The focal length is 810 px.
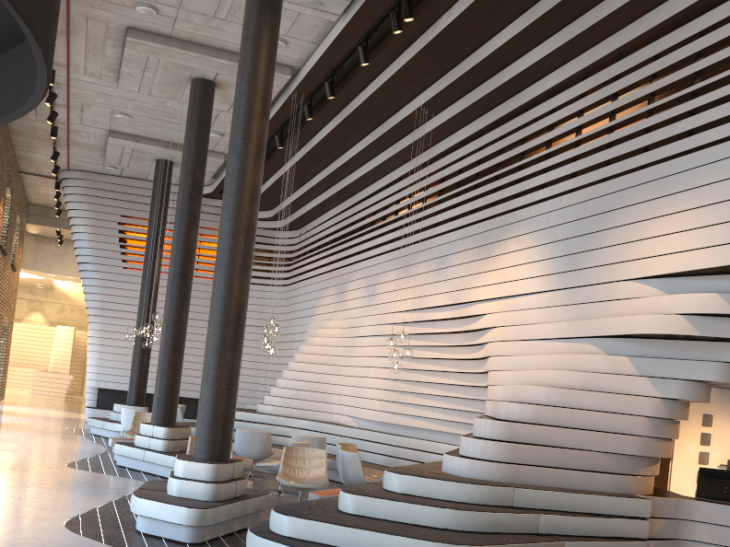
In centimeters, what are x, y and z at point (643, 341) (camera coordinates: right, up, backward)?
(258, -63, -752)

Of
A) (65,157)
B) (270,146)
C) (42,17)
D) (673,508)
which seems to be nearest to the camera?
(42,17)

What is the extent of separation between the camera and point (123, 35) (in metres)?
11.8

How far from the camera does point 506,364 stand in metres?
9.42

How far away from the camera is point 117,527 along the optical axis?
25.0 ft

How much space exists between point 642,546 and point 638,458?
0.81 m

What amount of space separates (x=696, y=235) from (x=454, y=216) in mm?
4963

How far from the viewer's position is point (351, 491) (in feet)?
21.6

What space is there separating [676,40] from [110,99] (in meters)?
10.1

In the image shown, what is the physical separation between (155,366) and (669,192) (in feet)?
50.7

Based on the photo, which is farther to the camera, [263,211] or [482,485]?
[263,211]

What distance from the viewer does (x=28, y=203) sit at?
25.2 metres

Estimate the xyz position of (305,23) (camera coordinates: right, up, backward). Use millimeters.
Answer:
(-760, 3164, -10769)

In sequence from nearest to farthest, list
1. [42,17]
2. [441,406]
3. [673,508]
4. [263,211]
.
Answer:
[42,17] → [673,508] → [441,406] → [263,211]

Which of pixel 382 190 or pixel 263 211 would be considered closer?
pixel 382 190

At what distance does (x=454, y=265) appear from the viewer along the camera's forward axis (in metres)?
11.4

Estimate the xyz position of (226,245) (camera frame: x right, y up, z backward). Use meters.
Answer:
(-1.38, 0.27, -8.14)

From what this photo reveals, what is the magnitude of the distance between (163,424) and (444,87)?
6.25 metres

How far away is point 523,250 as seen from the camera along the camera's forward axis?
378 inches

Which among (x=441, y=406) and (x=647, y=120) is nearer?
(x=647, y=120)

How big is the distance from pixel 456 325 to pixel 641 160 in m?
4.06

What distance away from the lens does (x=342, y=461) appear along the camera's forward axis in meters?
10.5

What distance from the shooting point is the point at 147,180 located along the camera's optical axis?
66.9 feet
